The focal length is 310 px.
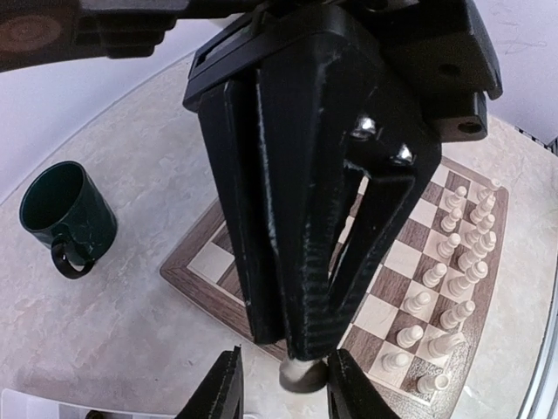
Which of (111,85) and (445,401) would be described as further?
(111,85)

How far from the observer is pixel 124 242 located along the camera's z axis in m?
0.313

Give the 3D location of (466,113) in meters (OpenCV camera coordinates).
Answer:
(0.053, -0.027, 0.073)

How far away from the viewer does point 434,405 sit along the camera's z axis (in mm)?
190

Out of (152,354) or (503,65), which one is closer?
(152,354)

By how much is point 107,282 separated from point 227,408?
0.273m

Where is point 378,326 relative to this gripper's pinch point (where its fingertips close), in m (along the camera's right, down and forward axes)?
(0.080, 0.045, 0.137)

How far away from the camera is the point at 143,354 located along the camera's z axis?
245mm

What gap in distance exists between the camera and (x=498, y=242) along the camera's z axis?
270 mm

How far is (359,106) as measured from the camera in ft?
0.197

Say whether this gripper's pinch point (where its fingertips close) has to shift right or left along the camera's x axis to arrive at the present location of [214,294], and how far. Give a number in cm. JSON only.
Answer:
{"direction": "left", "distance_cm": 5.8}

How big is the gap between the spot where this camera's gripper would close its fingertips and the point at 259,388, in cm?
16.9

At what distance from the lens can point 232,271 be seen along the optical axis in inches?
10.48

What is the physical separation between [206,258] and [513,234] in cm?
35.2

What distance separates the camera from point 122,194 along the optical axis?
0.353 meters

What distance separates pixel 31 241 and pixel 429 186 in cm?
49.9

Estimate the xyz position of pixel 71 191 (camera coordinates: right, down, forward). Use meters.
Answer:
(-0.235, -0.021, 0.293)

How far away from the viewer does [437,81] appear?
0.233 feet

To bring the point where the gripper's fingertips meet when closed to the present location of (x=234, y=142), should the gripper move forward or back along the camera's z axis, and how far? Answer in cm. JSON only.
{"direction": "back", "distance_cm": 1.8}

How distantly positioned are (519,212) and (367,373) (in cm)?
29.2

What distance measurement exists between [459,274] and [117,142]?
1.540 ft

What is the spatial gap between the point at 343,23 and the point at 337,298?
0.068 metres

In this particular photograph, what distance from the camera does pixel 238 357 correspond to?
9.2cm

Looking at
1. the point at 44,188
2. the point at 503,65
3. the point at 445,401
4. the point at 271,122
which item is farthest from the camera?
the point at 503,65

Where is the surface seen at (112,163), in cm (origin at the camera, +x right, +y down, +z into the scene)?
(-23.5, -6.5, 38.4)

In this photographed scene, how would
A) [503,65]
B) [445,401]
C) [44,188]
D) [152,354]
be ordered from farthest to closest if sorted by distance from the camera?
[503,65] > [44,188] > [152,354] > [445,401]

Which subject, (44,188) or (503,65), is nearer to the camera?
(44,188)
